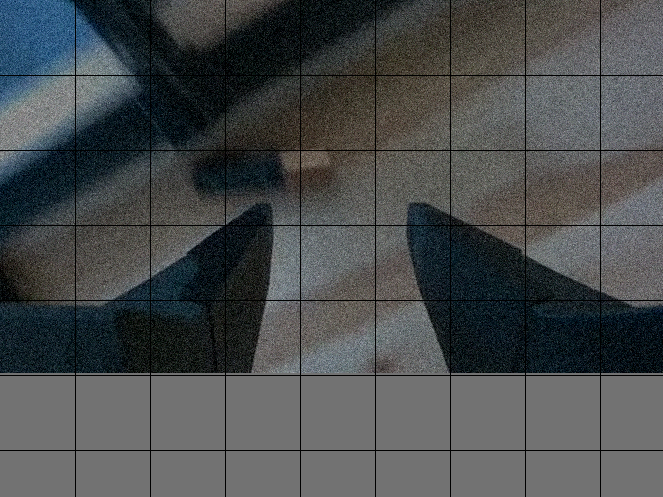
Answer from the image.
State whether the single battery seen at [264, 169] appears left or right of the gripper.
Left
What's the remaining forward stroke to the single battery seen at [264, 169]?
3 centimeters
